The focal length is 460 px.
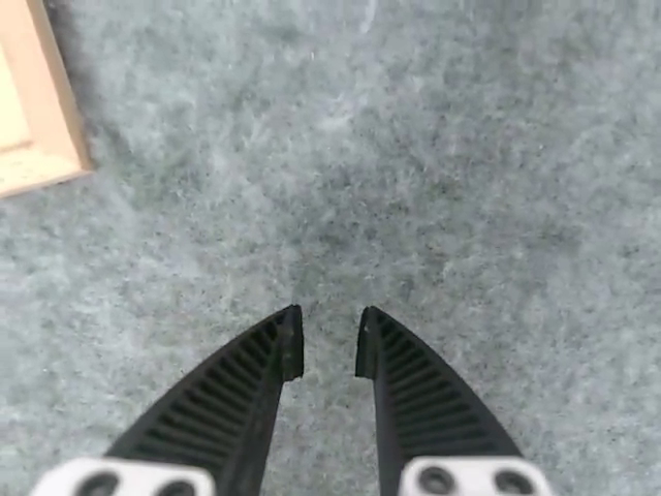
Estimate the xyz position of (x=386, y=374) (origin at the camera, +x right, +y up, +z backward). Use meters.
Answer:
(0.011, -0.029, -0.107)

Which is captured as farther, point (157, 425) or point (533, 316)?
point (533, 316)

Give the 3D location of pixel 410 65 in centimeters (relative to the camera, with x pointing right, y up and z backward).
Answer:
(2.0, 5.2, -13.2)

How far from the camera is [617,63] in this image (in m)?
0.136

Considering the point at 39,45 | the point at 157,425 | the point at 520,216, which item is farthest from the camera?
the point at 520,216

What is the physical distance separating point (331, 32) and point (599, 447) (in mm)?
152

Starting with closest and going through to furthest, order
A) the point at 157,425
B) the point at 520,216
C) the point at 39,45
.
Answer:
the point at 157,425 → the point at 39,45 → the point at 520,216

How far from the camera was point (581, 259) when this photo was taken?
14.2cm

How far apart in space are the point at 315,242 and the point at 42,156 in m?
0.075

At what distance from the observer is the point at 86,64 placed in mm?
127

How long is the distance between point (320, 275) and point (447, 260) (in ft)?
0.126

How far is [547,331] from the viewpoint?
144mm

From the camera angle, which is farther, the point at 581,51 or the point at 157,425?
the point at 581,51

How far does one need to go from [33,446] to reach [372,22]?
0.158m

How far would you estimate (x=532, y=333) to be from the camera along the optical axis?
14.4 cm

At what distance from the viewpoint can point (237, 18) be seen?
0.419 feet

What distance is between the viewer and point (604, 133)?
13.8 centimetres

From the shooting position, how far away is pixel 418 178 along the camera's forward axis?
0.136 m

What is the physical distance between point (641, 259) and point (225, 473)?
13.5 centimetres

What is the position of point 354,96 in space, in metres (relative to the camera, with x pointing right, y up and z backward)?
(0.004, 0.043, -0.132)

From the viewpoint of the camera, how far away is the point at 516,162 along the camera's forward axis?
5.41 inches

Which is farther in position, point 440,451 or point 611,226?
point 611,226

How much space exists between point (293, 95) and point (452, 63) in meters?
0.046
